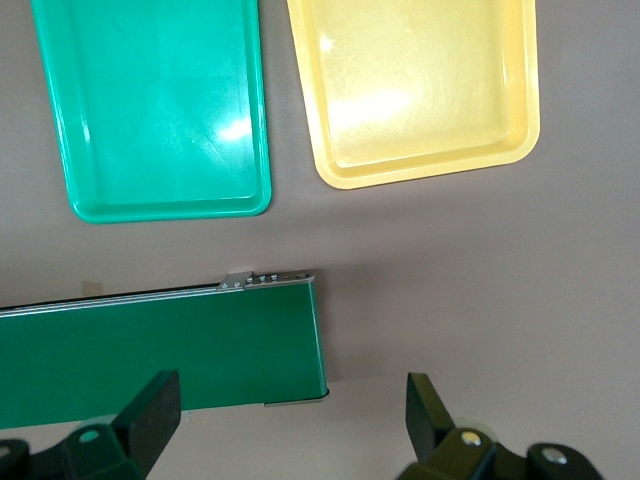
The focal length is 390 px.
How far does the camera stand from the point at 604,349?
1.755ft

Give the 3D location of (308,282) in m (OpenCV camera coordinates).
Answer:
(-0.017, 0.048, 0.453)

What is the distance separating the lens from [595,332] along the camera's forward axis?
1.738 feet

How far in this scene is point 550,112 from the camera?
470mm

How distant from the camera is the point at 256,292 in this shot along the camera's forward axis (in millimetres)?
453

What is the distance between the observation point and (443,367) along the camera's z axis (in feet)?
1.787

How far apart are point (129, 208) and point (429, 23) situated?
430 millimetres

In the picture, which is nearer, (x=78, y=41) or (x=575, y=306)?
(x=78, y=41)

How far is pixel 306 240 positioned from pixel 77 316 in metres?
0.292

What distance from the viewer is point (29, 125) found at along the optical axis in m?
0.482

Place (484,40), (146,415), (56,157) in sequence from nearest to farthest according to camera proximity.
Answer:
(146,415)
(484,40)
(56,157)

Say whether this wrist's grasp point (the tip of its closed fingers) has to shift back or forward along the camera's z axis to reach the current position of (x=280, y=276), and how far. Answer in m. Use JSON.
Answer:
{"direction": "forward", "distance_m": 0.340}

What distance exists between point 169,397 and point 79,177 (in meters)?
0.442

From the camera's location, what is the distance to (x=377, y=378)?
55.0cm

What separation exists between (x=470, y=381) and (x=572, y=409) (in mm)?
158

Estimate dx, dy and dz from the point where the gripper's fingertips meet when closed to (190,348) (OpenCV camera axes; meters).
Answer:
(-0.150, 0.070, 0.304)

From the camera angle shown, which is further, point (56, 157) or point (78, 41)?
point (56, 157)

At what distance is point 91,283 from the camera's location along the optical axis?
1.726 feet

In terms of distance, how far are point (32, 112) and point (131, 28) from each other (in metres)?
0.165

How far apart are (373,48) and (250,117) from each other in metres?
0.169

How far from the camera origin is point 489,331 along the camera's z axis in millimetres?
532

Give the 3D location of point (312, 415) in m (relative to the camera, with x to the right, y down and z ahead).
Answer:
(-0.015, 0.255, 0.565)

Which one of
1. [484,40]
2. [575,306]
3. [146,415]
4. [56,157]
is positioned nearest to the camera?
[146,415]

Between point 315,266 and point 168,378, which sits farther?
point 315,266

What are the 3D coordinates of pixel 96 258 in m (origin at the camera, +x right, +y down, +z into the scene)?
(-0.305, 0.023, 0.518)

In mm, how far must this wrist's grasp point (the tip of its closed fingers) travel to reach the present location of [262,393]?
347

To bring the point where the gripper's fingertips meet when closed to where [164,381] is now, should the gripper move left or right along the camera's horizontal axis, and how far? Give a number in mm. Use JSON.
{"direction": "left", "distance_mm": 45}
